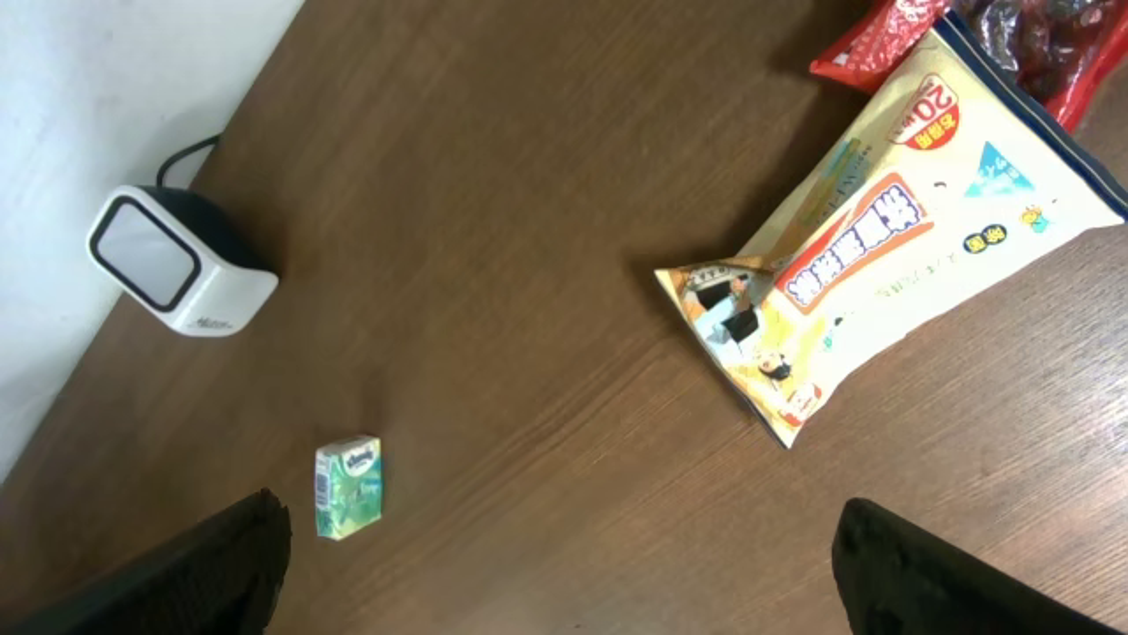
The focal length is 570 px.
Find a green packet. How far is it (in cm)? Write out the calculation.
Location: (349, 475)
Endpoints: (348, 440), (348, 533)
Apparent size = 533 − 440 = 93 px
True size ≈ 7.8 cm
Distance from the camera = focal length × true size / apparent size = 570 × 7.8 / 93 = 47.8 cm
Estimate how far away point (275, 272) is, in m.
0.522
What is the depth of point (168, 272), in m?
0.473
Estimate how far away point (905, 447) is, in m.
0.360
